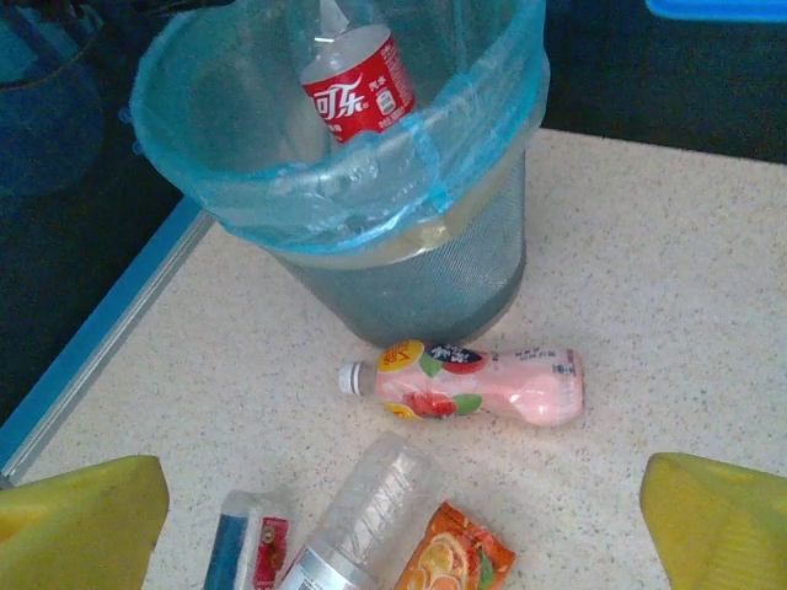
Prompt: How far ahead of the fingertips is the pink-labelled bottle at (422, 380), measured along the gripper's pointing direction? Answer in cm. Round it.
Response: Approximately 26cm.

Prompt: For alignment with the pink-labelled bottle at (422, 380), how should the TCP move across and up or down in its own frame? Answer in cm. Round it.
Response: Right by 2cm and down by 16cm.

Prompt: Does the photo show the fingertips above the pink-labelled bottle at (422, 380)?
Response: No.

